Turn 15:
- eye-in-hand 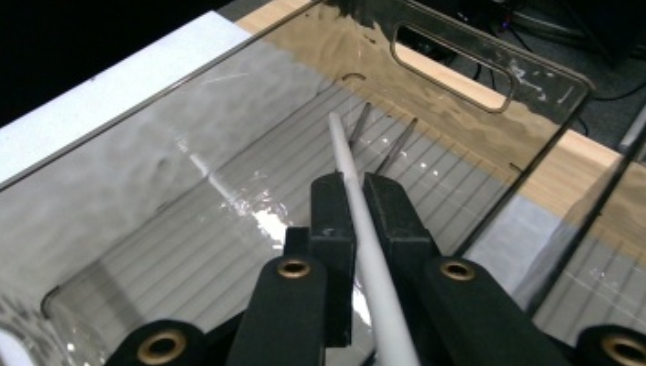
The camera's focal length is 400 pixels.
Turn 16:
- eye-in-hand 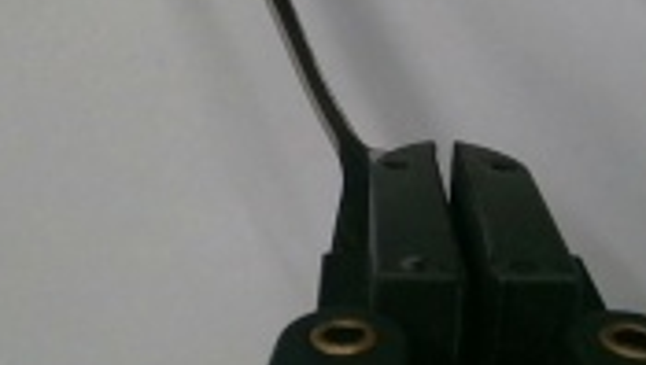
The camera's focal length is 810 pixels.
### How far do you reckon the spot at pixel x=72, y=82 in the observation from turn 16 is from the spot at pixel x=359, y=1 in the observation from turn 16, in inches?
About 3.0 inches

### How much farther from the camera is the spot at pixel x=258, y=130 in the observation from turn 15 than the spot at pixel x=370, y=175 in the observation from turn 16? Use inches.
6.7 inches

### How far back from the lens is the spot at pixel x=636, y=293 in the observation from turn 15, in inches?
About 8.2 inches

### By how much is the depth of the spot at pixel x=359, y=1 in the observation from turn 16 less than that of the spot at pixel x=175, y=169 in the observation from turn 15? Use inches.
1.2 inches

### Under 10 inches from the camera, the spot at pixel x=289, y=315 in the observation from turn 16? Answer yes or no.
Yes

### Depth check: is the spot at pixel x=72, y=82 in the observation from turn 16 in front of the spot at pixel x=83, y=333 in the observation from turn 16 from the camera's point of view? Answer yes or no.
No

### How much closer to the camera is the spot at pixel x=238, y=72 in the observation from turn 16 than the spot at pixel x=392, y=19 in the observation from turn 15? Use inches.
2.2 inches

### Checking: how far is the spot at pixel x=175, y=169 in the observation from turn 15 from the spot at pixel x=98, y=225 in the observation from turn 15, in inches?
About 2.0 inches

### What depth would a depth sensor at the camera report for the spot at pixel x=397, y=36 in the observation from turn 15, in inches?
About 10.4 inches

